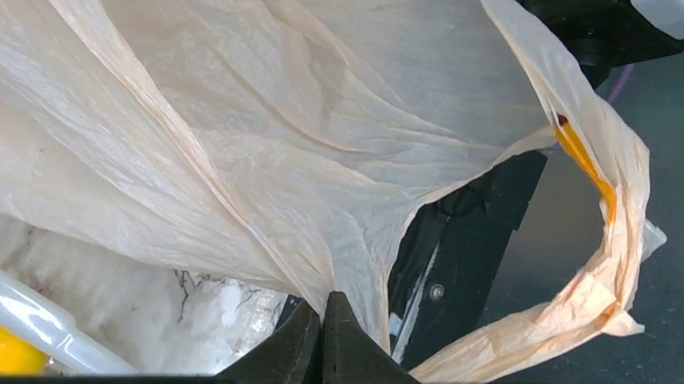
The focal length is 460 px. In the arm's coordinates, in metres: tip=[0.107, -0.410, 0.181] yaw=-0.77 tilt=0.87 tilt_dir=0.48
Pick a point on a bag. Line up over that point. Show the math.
Bag: at (248, 119)
Spot straight below the gripper: (251, 258)
Gap right in the picture ≈ -0.010 m
Gap up in the picture ≈ 0.077 m
Picture right, in the arm's axes = (cos(yaw), sin(yaw)) = (cos(-0.77), sin(-0.77)) = (0.718, -0.696)
Picture up, in the arm's axes = (-sin(yaw), cos(yaw)) = (0.696, 0.718)
Move = gap right × picture right + gap up × picture up = -0.010 × (0.718, -0.696) + 0.077 × (0.696, 0.718) = (0.046, 0.062) m
Target = tip + move = (0.107, -0.410) + (0.046, 0.062) = (0.153, -0.348) m
Distance to move = √(0.046² + 0.062²) = 0.077 m
Lined up already (within 0.02 m)? 0.077 ≥ 0.02, so no
